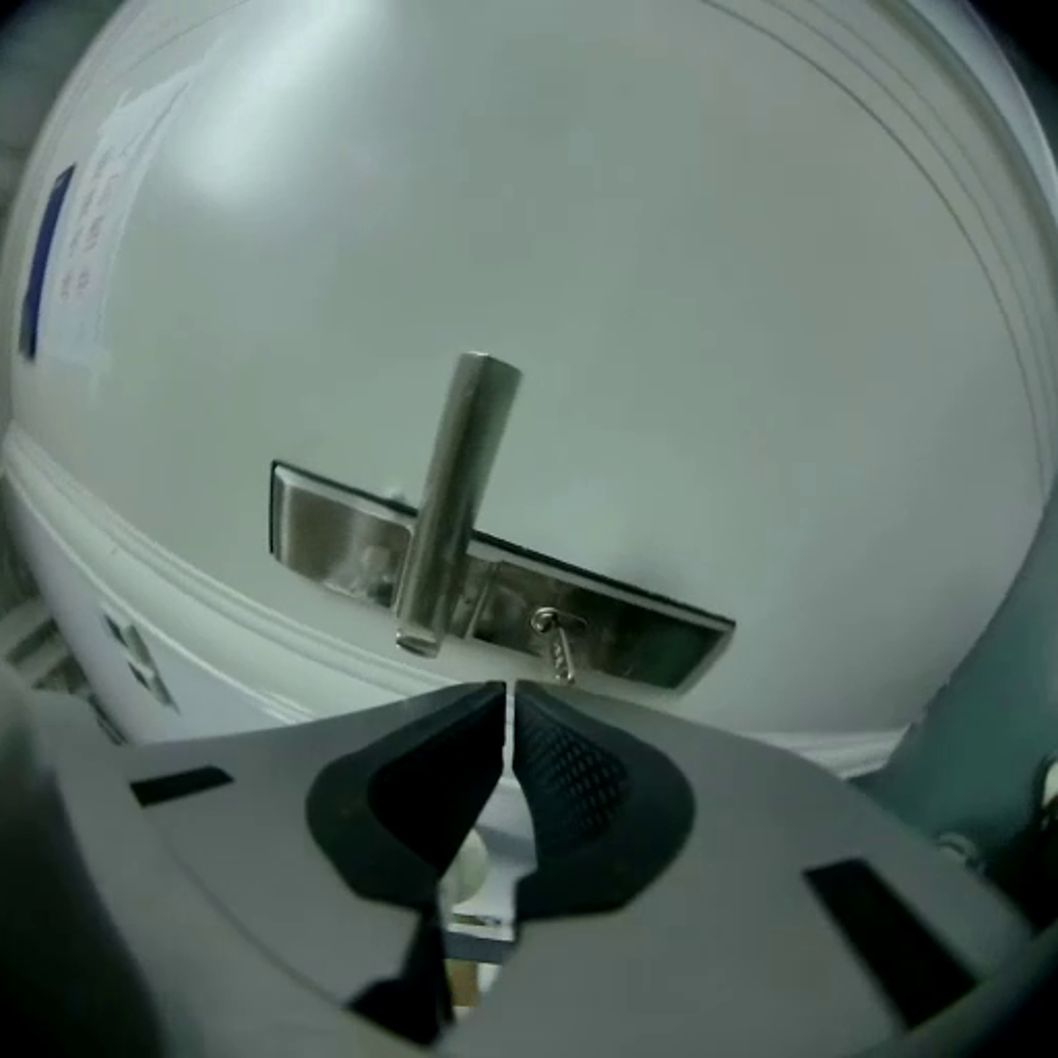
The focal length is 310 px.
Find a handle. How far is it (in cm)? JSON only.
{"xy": [482, 395], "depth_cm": 8.6}
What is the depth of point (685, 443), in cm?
14.9
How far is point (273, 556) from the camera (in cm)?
19.8
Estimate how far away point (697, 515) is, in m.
0.163
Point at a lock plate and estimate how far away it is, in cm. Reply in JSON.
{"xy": [333, 534], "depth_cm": 17.6}
